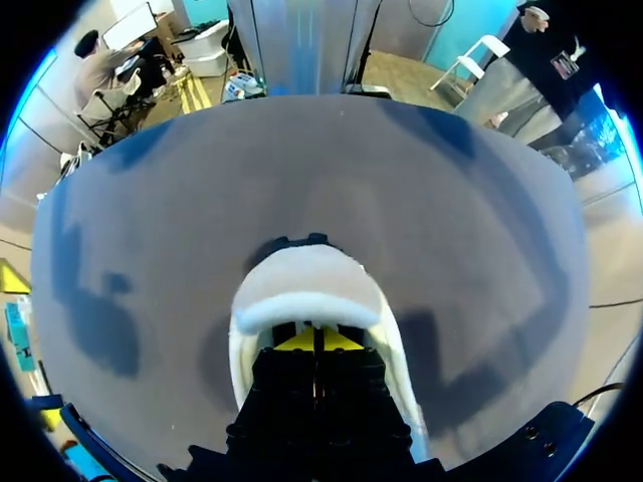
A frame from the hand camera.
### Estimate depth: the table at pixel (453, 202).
about 19.3 cm

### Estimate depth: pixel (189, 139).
about 19.5 cm

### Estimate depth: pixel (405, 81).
about 122.6 cm

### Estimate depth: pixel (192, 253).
about 17.3 cm

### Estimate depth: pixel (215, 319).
about 16.4 cm

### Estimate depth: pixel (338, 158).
about 19.5 cm

